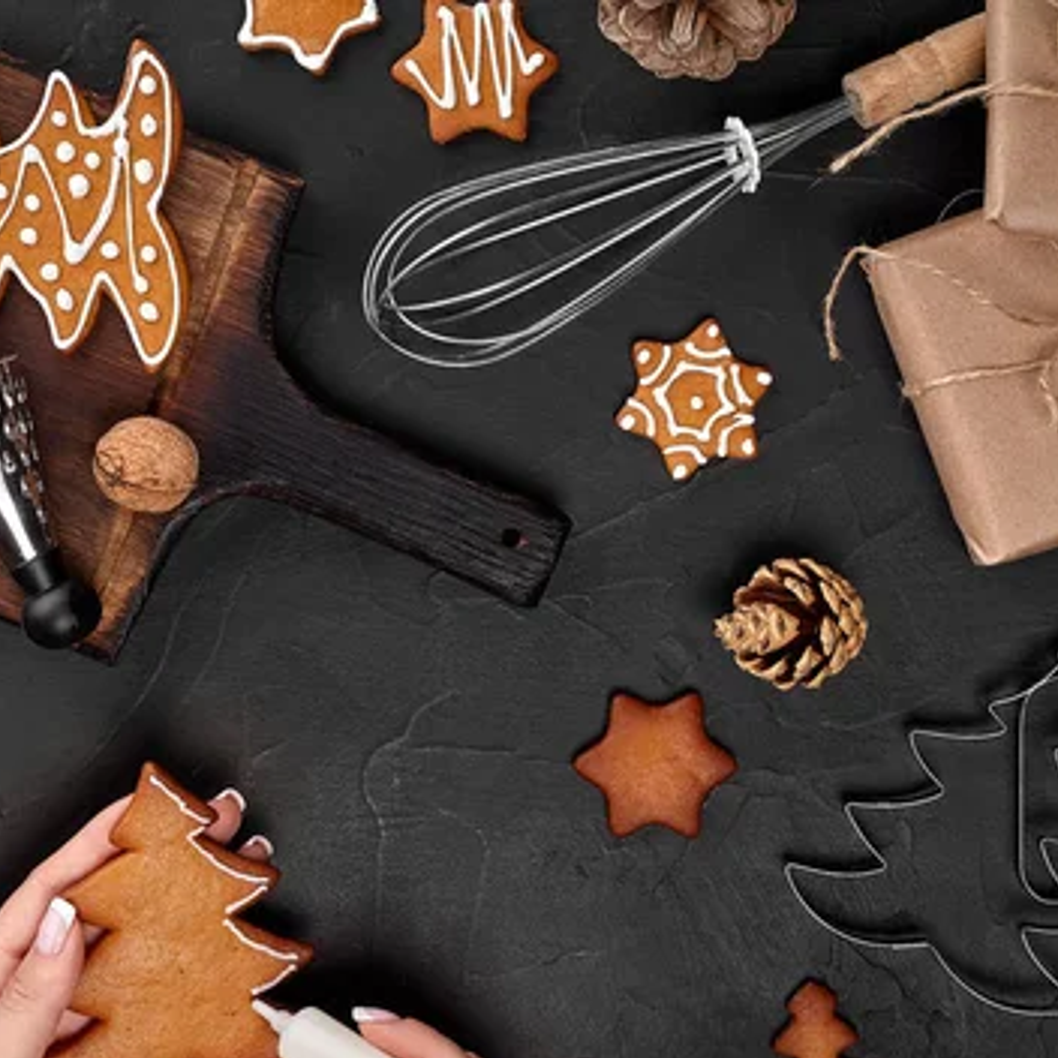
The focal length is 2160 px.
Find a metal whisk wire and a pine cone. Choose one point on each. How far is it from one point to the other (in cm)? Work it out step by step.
Metal whisk wire: at (533, 299), depth ≈ 77.1 cm
Pine cone: at (795, 623), depth ≈ 74.1 cm
Gap in the image plane ≈ 14.4 cm
Depth gap = 77.1 − 74.1 = 3.0 cm
Straight-line distance = √(gap in the image plane² + depth gap²) = √(14.4² + 3.0²) = 14.7 cm
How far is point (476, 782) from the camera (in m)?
0.784
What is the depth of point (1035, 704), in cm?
78.0
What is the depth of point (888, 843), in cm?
78.5
